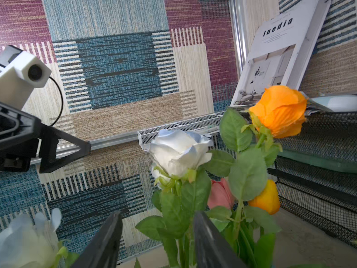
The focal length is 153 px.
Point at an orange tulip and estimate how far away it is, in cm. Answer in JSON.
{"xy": [264, 199], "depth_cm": 18.7}
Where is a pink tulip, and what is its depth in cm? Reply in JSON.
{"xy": [220, 195], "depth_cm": 20.7}
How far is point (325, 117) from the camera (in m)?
0.326
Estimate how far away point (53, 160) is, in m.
0.226
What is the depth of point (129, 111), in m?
0.556
